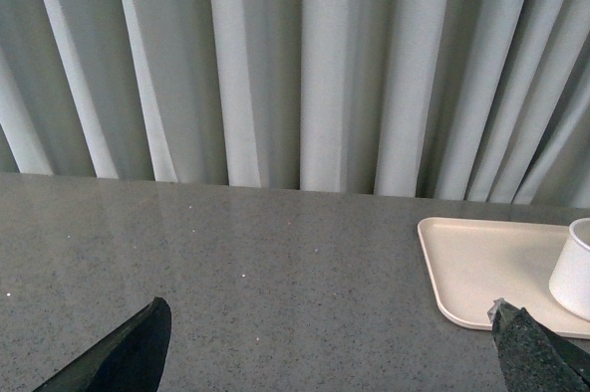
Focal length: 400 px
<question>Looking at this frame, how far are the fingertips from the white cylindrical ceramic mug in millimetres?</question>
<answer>426</answer>
